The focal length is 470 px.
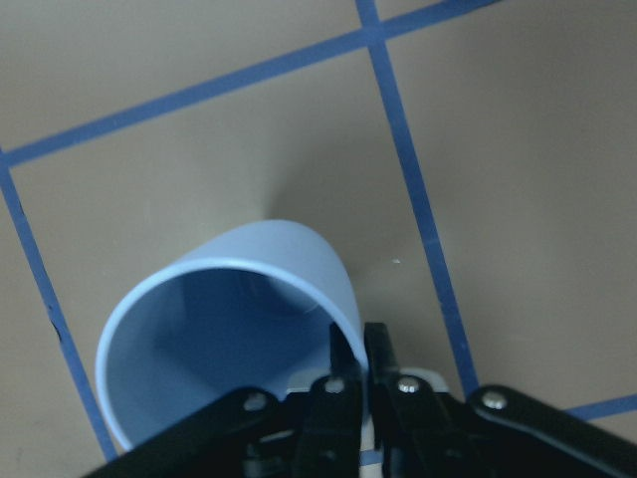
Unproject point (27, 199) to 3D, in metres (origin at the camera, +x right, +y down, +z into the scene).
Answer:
(-0.186, -0.023, 0.288)

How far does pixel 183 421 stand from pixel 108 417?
4.6cm

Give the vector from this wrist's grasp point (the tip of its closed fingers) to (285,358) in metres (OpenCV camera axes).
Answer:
(-0.030, 0.014, 0.045)

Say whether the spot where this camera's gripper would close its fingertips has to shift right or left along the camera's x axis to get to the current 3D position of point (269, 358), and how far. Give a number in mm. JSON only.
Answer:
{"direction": "left", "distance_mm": 37}

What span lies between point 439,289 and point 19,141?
269mm

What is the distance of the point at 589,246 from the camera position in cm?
26.5

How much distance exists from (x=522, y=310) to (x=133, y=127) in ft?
0.830

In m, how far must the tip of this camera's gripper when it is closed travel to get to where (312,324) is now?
0.073

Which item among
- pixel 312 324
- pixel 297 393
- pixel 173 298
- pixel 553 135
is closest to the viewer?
pixel 297 393

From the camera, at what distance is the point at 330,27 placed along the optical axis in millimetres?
256

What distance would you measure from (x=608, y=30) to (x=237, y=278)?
23.5 centimetres

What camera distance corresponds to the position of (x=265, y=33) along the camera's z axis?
26.0cm

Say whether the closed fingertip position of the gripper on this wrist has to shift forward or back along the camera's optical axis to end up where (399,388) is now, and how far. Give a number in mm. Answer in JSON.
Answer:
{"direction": "back", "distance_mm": 47}

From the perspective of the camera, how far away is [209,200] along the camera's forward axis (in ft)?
0.912

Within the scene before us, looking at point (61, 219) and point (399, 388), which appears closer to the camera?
point (399, 388)

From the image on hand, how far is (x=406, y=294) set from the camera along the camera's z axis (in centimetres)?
27.8

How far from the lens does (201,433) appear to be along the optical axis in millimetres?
95

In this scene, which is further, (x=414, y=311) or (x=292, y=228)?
(x=414, y=311)

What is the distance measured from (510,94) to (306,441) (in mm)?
230

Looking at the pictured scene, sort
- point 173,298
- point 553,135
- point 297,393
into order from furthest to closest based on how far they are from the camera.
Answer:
point 553,135 → point 173,298 → point 297,393

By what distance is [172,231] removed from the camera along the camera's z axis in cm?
28.3

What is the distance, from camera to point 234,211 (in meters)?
0.278

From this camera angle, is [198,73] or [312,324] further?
[198,73]

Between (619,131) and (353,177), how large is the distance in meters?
0.147

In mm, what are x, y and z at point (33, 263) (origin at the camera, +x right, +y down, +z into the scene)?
(-186, 17, 293)

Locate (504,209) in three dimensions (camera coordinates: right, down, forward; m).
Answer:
(0.101, -0.016, 0.265)

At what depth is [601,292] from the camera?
0.882 ft
